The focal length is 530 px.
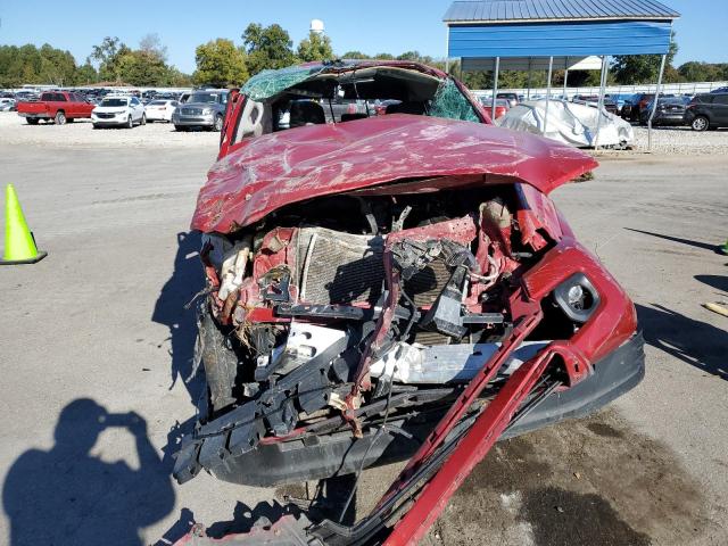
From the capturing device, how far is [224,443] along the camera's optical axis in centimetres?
212

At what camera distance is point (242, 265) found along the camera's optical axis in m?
2.78

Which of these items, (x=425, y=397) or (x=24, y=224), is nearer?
(x=425, y=397)

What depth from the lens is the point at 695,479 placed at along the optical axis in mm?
2609

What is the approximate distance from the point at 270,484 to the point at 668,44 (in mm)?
16878

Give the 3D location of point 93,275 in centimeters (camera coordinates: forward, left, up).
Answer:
(568, 287, -3)

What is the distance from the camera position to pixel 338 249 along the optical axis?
2773 millimetres

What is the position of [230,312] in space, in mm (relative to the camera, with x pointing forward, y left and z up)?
(2613, 654, -192)

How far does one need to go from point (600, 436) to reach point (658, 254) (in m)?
3.82

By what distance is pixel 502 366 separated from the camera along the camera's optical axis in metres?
2.14

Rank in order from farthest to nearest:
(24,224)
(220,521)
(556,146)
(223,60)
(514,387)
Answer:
(223,60), (24,224), (556,146), (220,521), (514,387)

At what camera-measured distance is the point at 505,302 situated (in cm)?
251

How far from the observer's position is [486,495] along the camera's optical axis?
8.35ft

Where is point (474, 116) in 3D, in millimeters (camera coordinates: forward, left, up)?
(4422, -918, 1295)

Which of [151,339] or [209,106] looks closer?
[151,339]

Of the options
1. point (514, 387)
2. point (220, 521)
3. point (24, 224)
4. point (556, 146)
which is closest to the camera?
point (514, 387)

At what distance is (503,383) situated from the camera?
217cm

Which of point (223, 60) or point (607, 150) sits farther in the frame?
point (223, 60)

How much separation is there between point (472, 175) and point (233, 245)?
1.32m

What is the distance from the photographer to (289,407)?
6.86 ft

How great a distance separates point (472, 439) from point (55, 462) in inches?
91.4

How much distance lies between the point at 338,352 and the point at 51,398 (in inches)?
89.4

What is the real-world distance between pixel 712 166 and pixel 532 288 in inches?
513
